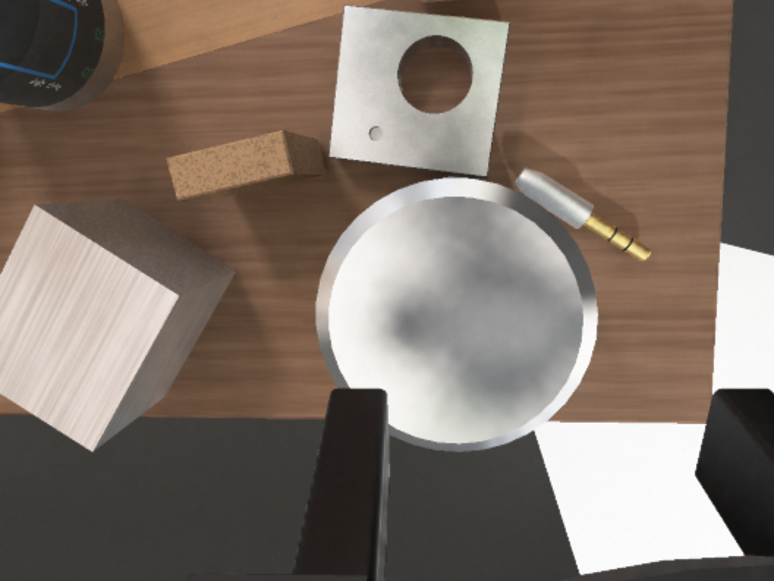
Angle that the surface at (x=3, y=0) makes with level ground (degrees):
90
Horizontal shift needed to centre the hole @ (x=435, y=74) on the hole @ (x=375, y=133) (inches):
1.2
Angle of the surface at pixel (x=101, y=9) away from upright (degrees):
1
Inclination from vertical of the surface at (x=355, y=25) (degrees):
90
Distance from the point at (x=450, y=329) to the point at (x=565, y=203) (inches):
4.8
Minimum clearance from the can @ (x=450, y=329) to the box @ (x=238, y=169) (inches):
1.3
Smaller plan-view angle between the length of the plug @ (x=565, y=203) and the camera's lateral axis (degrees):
32
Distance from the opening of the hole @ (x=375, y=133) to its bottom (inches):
0.2
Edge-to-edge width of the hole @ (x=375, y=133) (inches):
0.2
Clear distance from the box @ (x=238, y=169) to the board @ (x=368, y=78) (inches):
0.2
